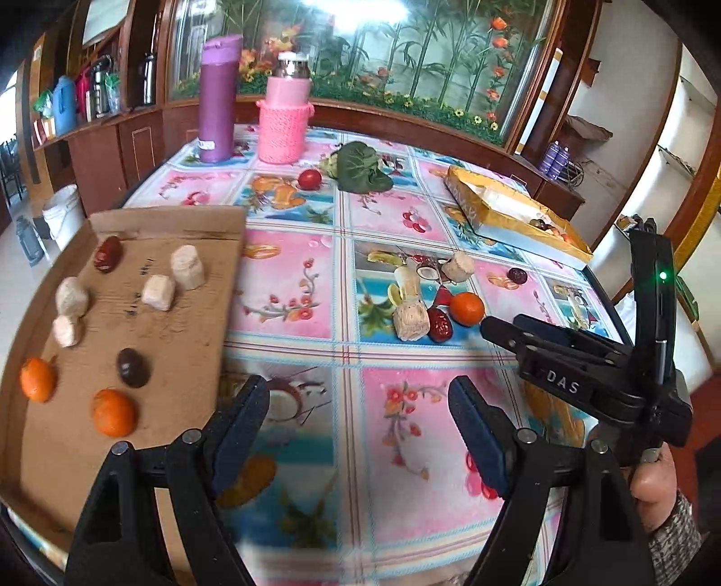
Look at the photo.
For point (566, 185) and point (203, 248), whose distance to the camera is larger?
point (566, 185)
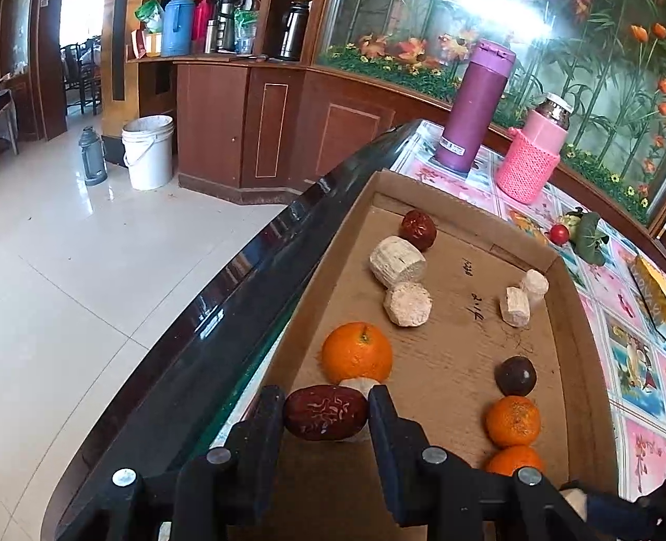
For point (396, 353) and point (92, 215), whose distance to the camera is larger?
point (92, 215)
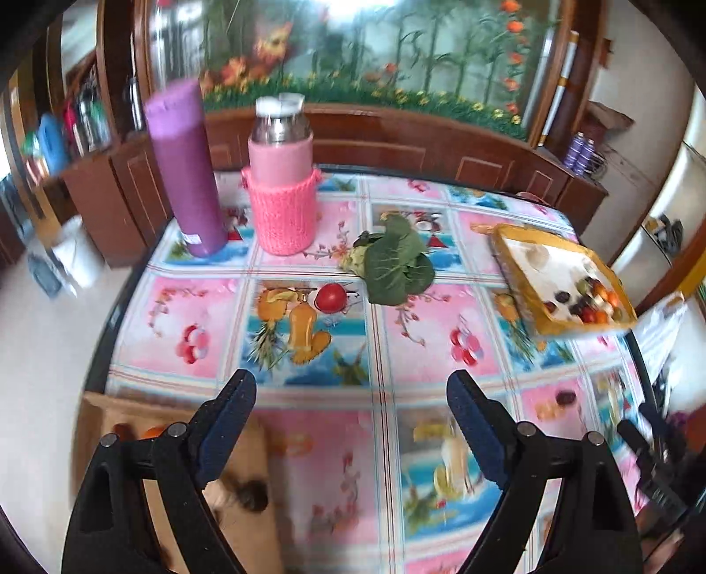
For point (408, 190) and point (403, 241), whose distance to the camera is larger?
point (408, 190)
